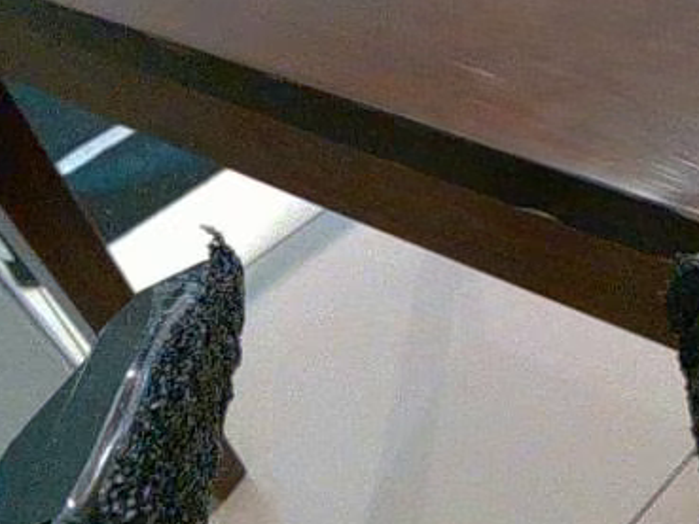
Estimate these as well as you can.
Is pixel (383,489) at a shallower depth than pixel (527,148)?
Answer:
No
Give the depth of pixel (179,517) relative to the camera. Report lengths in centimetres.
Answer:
8.6
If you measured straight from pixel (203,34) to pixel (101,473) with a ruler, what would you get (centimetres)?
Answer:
16.2
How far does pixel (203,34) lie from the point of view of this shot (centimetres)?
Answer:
21.1
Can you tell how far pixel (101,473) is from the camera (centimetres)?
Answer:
7.3
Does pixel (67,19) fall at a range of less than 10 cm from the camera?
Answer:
No
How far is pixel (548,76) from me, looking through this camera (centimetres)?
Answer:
17.2
